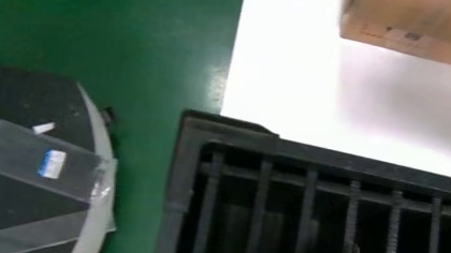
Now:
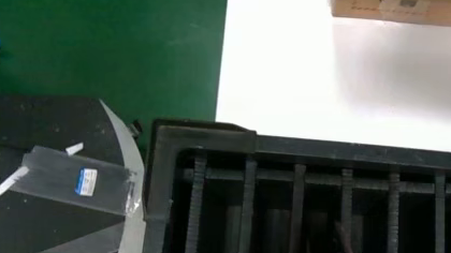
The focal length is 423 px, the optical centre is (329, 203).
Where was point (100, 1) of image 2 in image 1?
out of view
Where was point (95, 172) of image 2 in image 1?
[63, 154]
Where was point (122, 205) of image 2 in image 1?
[88, 192]
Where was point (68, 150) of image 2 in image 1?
[35, 129]
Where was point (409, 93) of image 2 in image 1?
[404, 119]
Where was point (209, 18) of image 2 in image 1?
[197, 17]
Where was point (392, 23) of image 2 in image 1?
[394, 52]
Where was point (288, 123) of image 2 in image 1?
[289, 131]
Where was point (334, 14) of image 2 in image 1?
[342, 35]
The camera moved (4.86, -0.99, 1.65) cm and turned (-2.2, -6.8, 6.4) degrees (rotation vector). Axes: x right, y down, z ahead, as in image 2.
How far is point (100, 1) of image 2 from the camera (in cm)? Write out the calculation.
Match in image 1: out of view, so can't triangulate
Depth ≈ 120.7 cm
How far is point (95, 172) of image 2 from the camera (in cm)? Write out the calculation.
Match in image 1: (63, 154)
Lens distortion: small
With the camera's turn undone = (63, 154) rotated by (2.2, 6.8, -6.4) degrees = (123, 167)
Shift in x = 123 - 95 = 28 px
Pixels from centre = 123 - 329 = -206 px
Depth = (focal length · move right - pixels from centre · move ahead) / shift = (423 · 4.86 - (-206) · 1.65) / 28 = (2055.78 - (-339.9)) / 28 = 2395.68 / 28 = 85.6 cm
